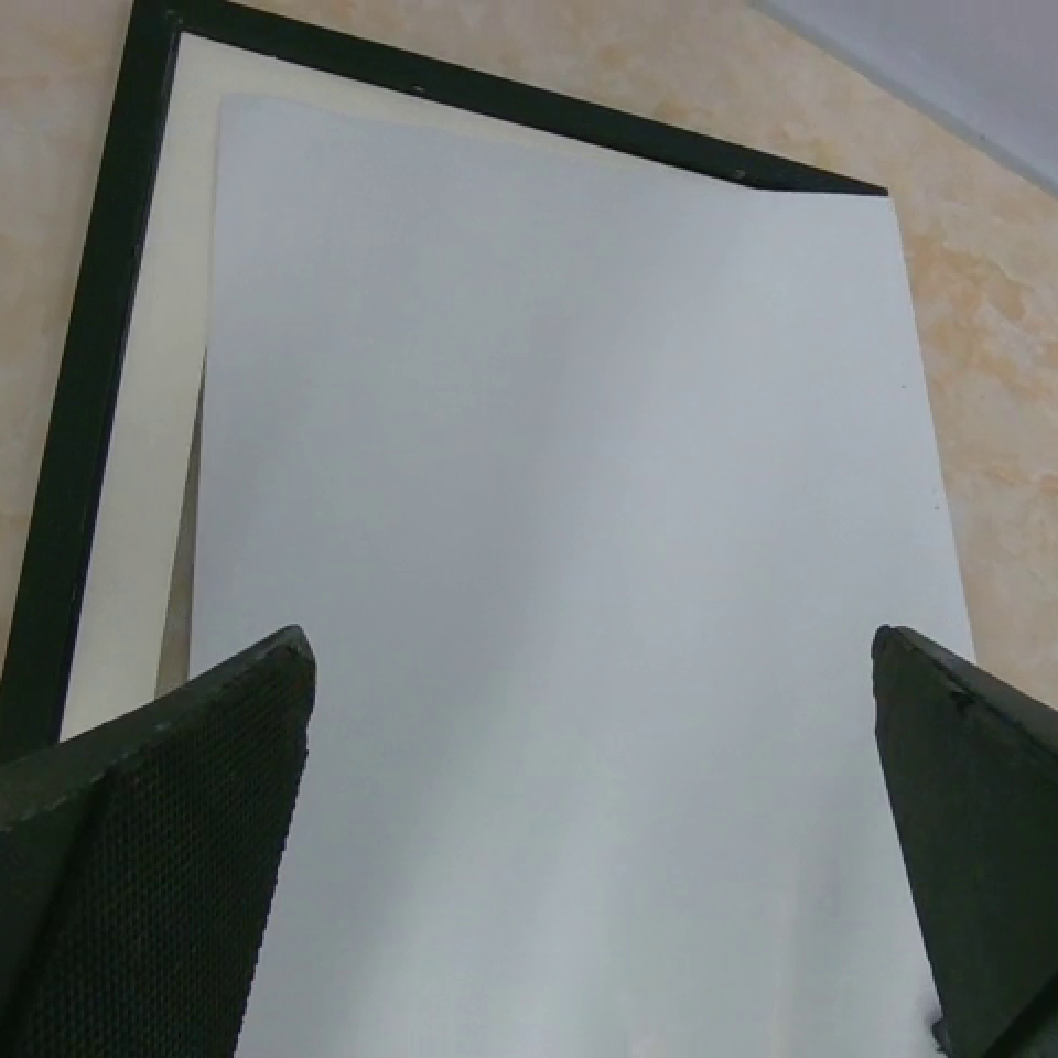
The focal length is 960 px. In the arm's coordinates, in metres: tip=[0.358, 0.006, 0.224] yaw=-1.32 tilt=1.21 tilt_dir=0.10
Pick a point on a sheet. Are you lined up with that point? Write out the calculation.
Sheet: pixel (574, 497)
Where the gripper would land, going straight down: (378, 753)
Error right in the picture ≈ 0.069 m
Error up in the picture ≈ 0.102 m
Picture right, in the arm's axes = (cos(yaw), sin(yaw)) = (cos(-1.32), sin(-1.32)) = (0.248, -0.969)
Picture up, in the arm's axes = (-sin(yaw), cos(yaw)) = (0.969, 0.248)
Move = error right × picture right + error up × picture up = 0.069 × (0.248, -0.969) + 0.102 × (0.969, 0.248) = (0.116, -0.042) m
New position = tip + move = (0.358, 0.006) + (0.116, -0.042) = (0.474, -0.036) m
Length of the move = √(0.116² + (-0.042)²) = 0.123 m
Lined up (within 0.02 m)? 0.123 ≥ 0.02, so no
